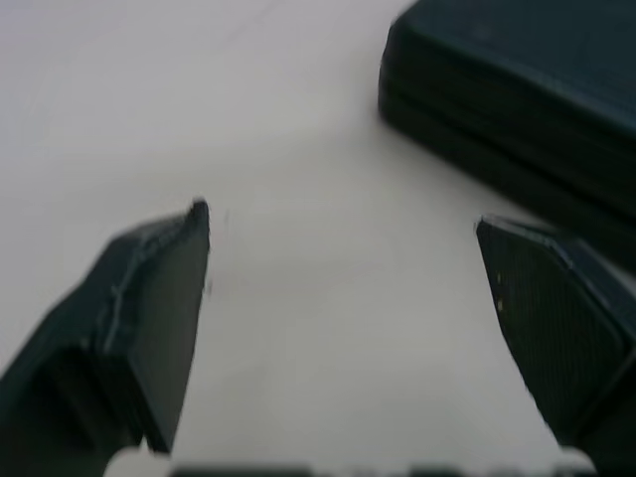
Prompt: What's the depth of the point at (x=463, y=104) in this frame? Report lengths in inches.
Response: 7

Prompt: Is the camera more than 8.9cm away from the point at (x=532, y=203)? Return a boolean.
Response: True

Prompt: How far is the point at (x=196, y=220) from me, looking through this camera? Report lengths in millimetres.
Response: 86

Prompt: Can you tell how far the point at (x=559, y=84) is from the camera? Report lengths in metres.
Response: 0.15

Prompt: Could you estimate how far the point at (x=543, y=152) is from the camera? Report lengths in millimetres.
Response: 158

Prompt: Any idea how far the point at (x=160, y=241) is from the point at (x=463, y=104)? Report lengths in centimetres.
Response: 15

